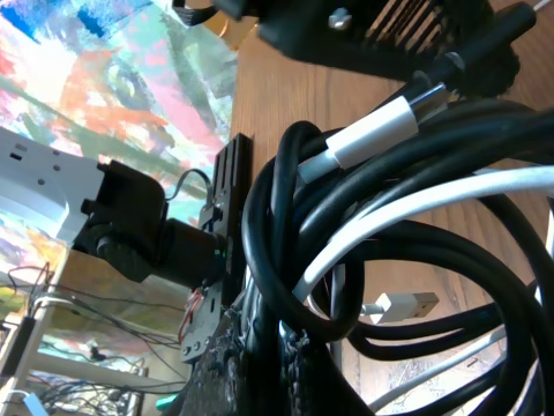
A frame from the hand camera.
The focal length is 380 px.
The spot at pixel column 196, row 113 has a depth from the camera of 38 in.
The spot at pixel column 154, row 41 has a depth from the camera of 32 in.
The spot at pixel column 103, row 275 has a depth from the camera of 59 in.
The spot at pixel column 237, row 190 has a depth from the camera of 18 in.
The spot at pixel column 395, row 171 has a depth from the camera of 3 in.
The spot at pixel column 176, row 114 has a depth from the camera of 38 in.
